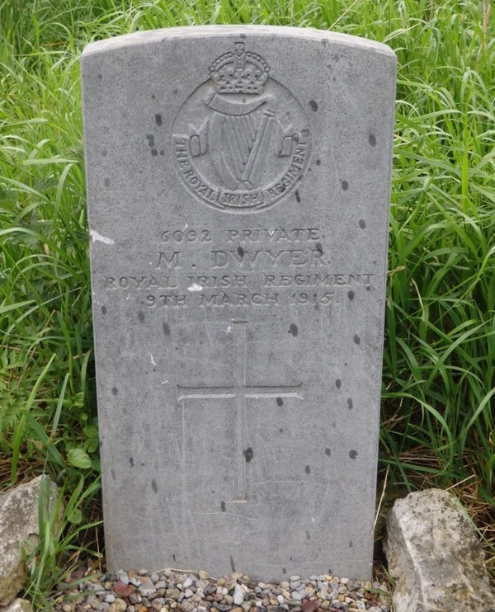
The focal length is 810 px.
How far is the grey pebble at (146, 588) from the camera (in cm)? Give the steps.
Edge pixels: (139, 591), (154, 584)
Real size ≈ 5.1 cm
Apparent size = √((154 - 139)² + (591 - 584)²) = 17 px
Depth = focal length × real size / apparent size = 810 × 5.1 / 17 = 243.0 cm
